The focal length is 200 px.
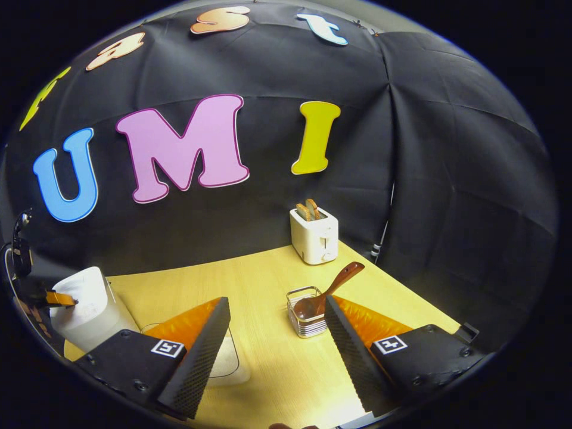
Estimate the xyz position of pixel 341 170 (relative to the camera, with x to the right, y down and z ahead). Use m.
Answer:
(0.220, -0.197, 0.715)

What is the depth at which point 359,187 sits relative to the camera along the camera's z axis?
743 mm

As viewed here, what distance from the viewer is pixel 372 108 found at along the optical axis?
24.15 inches

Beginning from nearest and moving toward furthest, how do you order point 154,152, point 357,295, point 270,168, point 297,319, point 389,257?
point 297,319, point 154,152, point 357,295, point 270,168, point 389,257

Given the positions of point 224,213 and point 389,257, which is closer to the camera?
point 224,213

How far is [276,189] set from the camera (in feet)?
2.11

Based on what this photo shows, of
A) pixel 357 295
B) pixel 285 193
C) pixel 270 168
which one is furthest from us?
pixel 285 193

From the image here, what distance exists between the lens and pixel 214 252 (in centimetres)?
65.4

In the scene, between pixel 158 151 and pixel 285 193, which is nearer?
pixel 158 151

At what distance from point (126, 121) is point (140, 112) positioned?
4.8 centimetres

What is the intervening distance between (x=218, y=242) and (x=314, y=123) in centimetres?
57.4

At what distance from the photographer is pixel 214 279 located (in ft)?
1.91

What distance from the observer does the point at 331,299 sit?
13.3 cm

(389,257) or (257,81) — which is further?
(389,257)

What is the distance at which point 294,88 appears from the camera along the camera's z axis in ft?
1.58

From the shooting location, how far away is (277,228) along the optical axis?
73.0cm

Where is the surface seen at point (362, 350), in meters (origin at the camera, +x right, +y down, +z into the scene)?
(0.040, 0.074, 0.066)

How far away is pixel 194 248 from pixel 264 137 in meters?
0.48

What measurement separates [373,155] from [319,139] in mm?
248

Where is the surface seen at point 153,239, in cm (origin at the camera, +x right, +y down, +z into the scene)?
(-43.5, 9.1, 52.1)

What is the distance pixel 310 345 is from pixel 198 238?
0.51 m

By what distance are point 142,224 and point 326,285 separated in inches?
23.96

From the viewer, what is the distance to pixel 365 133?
656 millimetres
